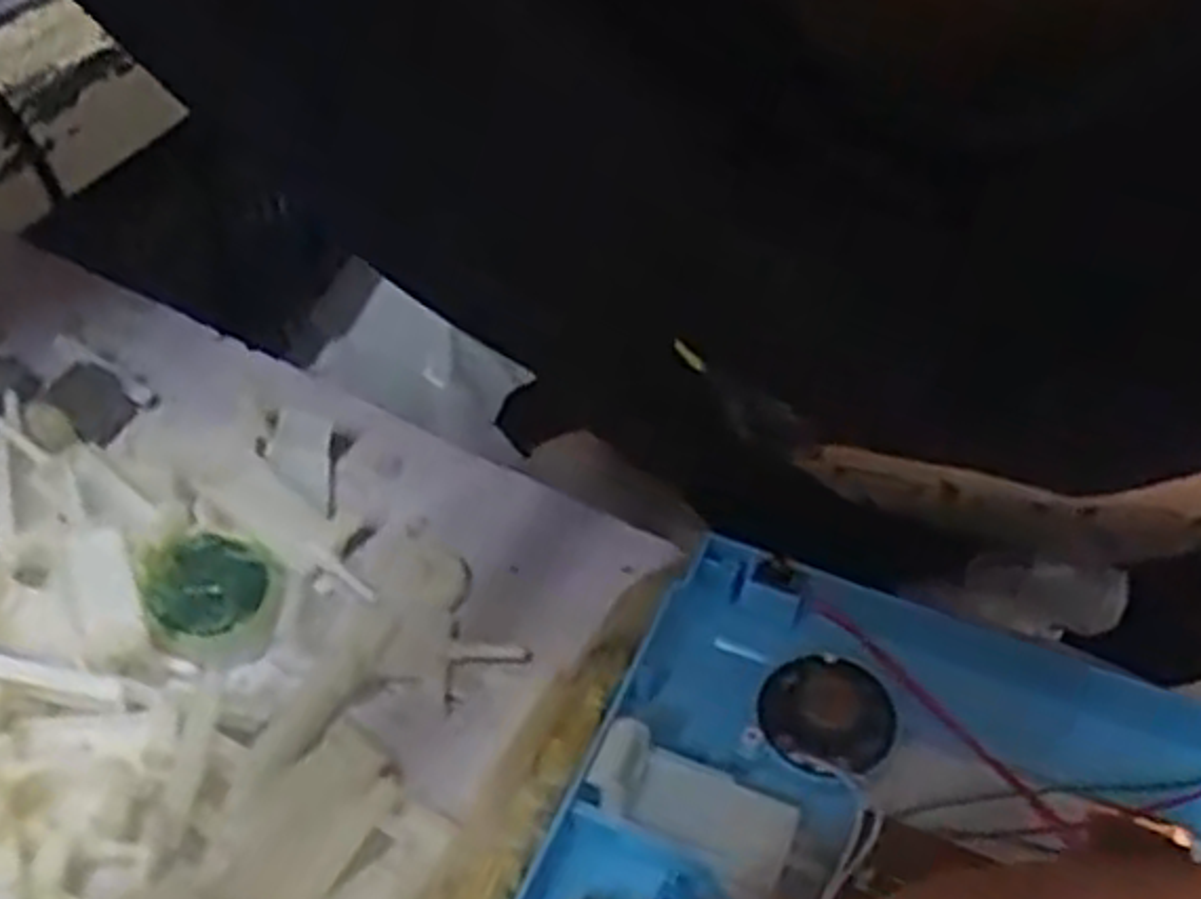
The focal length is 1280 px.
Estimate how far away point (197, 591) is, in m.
0.315
